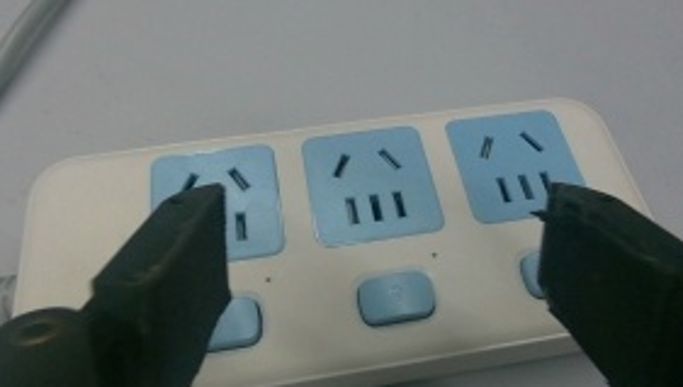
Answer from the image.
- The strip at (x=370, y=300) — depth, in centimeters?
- I'd say 12.7 cm.
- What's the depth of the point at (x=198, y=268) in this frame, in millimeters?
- 82 mm, roughly.
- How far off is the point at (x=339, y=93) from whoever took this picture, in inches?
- I'd estimate 7.8 in.
